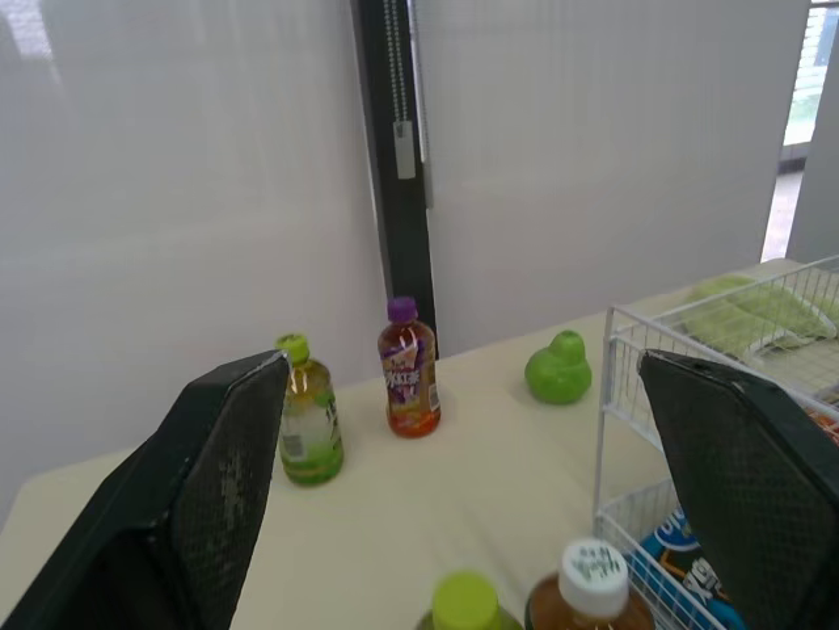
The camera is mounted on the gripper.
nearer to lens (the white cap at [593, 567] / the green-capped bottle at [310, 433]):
The white cap.
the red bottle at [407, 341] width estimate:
0.05m.
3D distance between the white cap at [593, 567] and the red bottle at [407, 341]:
0.32m.
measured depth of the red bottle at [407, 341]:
0.52m.
